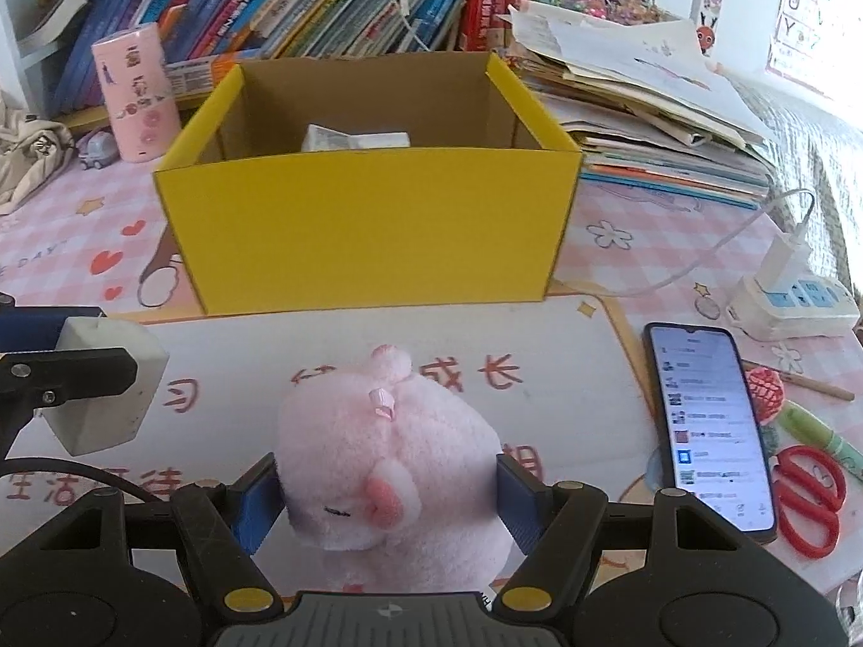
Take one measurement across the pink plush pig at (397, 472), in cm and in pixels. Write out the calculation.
Actual size: about 5.6 cm
Edges: (282, 487), (496, 460)
Size in the image = sqrt((496 - 282)^2 + (487 - 460)^2) = 216 px
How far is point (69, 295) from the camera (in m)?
0.343
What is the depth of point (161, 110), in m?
0.460
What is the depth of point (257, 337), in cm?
30.7
